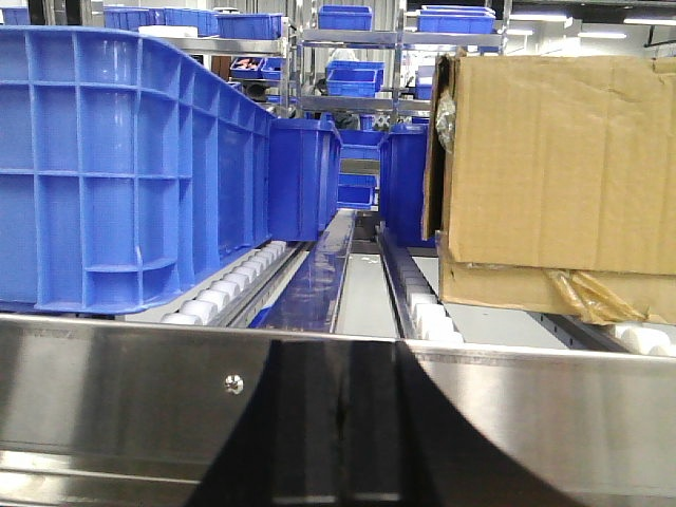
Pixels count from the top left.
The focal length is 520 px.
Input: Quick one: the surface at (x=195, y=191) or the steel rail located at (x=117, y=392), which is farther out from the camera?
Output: It's the surface at (x=195, y=191).
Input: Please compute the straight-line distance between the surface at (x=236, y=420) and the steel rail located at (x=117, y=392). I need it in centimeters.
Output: roughly 6 centimeters
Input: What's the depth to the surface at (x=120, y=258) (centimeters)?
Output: 31 centimeters, roughly.
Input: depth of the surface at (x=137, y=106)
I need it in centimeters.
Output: The camera is 31 centimeters from the surface at (x=137, y=106).
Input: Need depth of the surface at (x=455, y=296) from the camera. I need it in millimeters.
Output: About 429 millimeters.
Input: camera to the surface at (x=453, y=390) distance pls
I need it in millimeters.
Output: 249 millimeters, roughly.
